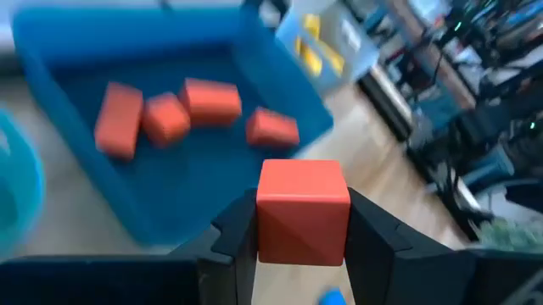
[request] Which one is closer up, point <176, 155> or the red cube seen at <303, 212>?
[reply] the red cube seen at <303, 212>
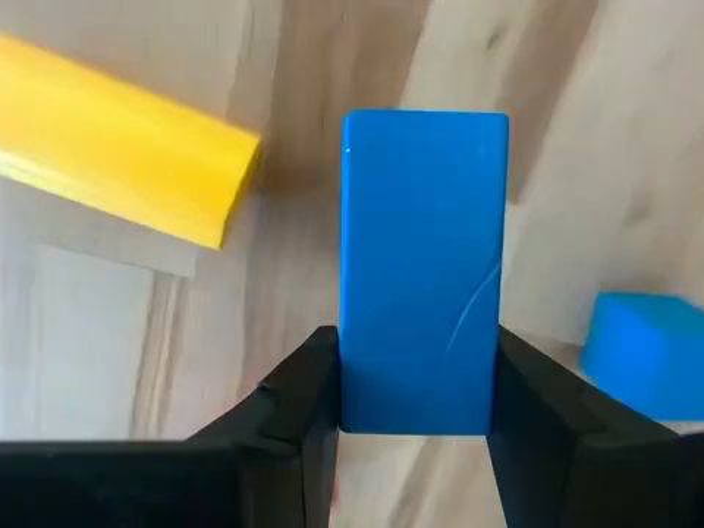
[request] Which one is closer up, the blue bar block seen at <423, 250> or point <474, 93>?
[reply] the blue bar block seen at <423, 250>
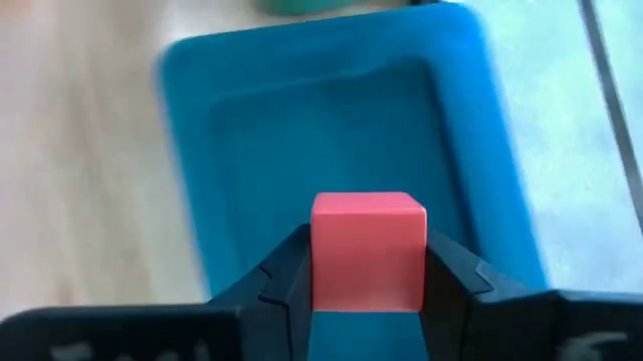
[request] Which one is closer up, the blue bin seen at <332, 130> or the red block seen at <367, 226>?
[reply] the red block
